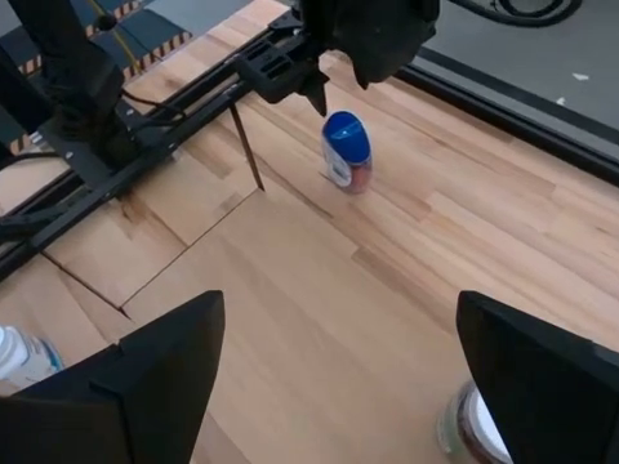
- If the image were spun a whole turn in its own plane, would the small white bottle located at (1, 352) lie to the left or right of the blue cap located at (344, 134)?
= left
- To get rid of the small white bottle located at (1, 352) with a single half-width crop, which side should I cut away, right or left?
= left
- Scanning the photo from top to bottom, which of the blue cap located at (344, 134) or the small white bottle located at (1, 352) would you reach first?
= the blue cap
